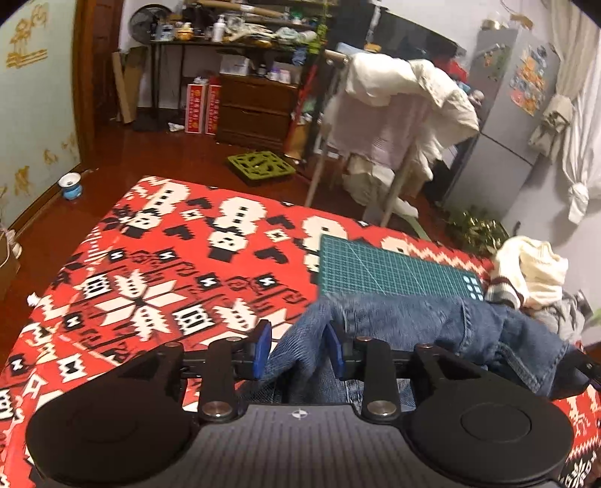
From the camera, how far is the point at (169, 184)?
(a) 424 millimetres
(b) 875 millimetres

(a)

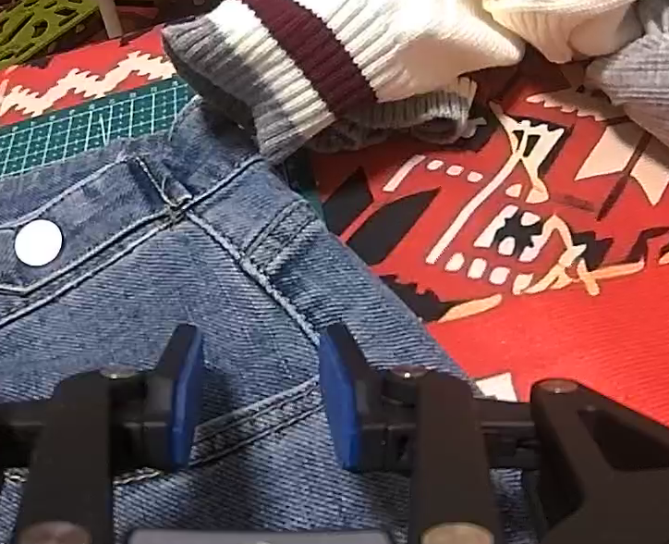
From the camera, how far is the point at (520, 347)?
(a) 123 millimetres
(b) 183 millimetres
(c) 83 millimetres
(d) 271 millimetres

(b)

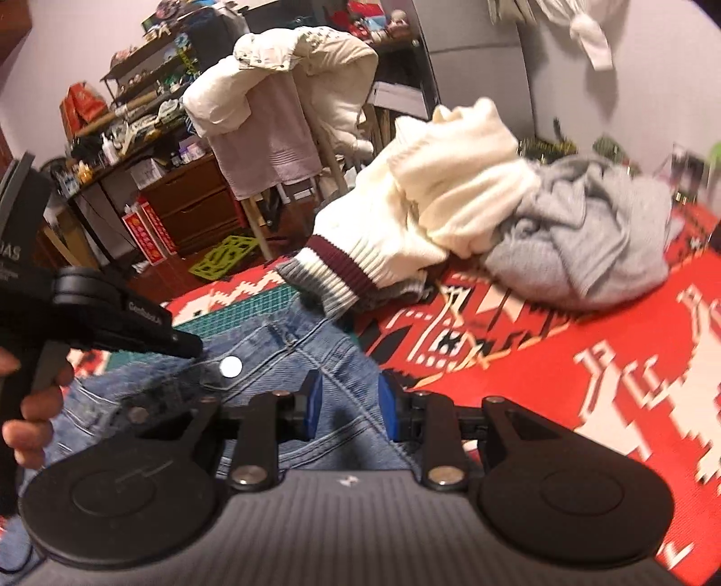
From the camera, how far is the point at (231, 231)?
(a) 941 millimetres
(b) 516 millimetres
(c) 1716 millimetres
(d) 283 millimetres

(c)

